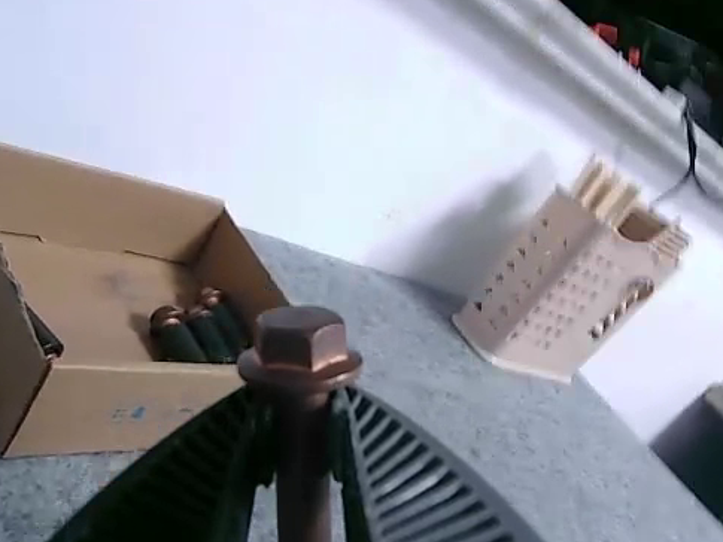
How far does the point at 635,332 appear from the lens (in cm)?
89.4

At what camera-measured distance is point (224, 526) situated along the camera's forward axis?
0.304 feet

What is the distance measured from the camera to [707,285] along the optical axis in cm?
89.5

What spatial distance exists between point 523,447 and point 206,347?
28.0 cm

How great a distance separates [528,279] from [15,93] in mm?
423

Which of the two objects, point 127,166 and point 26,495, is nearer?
point 26,495

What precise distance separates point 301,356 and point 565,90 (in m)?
0.56

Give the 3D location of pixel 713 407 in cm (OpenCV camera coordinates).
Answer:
(59.9, 23.3, 117.9)

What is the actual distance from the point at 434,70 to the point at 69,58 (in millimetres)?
268

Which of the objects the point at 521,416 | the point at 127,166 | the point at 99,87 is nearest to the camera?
the point at 99,87

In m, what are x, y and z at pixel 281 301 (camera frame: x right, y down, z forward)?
(-0.045, 0.017, 0.373)

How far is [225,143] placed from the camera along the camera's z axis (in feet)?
1.60

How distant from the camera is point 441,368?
547mm

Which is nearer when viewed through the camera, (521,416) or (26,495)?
(26,495)

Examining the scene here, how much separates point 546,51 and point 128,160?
0.33 metres

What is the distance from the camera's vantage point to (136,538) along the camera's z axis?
0.09 metres

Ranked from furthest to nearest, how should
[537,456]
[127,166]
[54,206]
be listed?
[537,456] → [127,166] → [54,206]

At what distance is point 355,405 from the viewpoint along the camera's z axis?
110mm

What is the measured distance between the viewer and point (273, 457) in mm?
113

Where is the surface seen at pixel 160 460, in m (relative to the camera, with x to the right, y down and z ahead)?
(-0.031, 0.029, 0.102)

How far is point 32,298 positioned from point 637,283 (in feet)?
1.68

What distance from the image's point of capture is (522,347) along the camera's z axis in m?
0.62
